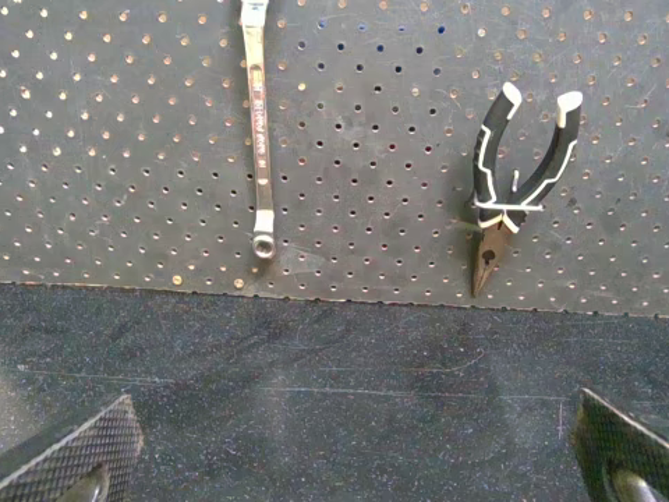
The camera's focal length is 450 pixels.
the wrench near x=257, y=126 depth (from camera) ... 31.1 cm.
the spot at pixel x=441, y=346 depth (from camera) ... 33.3 cm.
lens-to-spot at pixel x=220, y=92 distance ... 31.2 cm.
the spot at pixel x=662, y=21 vs the spot at pixel x=34, y=241 farther ... The spot at pixel x=34, y=241.
